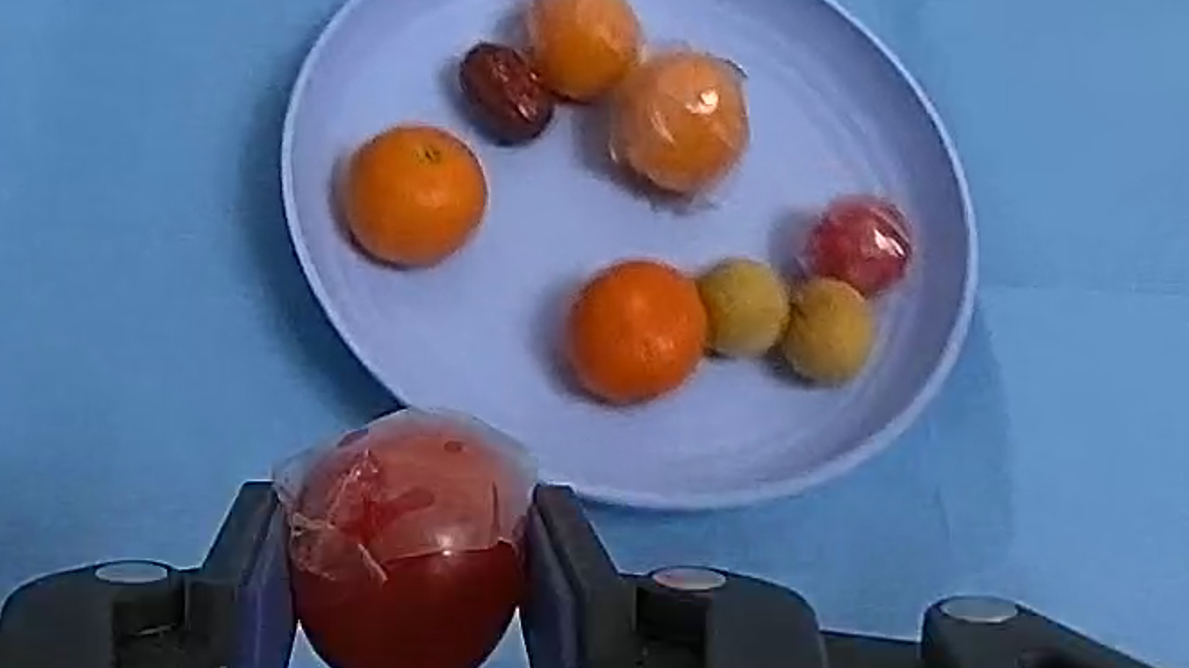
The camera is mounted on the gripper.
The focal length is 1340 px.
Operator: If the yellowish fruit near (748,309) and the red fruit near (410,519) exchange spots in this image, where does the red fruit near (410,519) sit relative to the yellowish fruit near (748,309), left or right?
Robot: right
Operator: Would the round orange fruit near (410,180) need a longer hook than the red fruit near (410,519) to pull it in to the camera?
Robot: yes
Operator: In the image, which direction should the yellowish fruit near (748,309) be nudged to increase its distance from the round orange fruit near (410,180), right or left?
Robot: right
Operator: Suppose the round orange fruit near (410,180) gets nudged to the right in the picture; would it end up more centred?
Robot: yes
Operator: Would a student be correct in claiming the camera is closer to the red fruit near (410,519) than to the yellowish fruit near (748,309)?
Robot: yes
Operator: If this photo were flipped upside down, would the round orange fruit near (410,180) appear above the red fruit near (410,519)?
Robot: no
